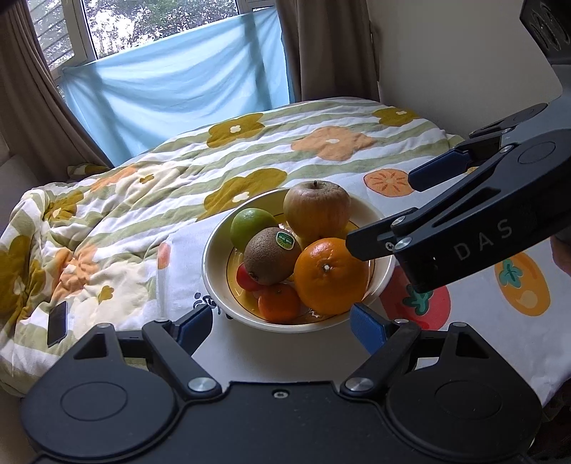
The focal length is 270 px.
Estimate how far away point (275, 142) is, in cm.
94.0
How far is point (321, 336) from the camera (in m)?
0.227
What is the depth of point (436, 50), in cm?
77.8
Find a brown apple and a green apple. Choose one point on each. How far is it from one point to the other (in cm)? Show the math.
Brown apple: pixel (316, 207), depth ≈ 25.8 cm
Green apple: pixel (248, 221), depth ≈ 27.5 cm
Gap across the image ≈ 6.9 cm
Depth gap = 27.5 - 25.8 = 1.7 cm
Straight-line distance = √(gap across the image² + depth gap²) = √(6.9² + 1.7²) = 7.1 cm
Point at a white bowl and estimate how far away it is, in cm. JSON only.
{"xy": [218, 248], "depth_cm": 29.2}
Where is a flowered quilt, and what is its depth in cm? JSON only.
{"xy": [82, 243], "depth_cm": 73.6}
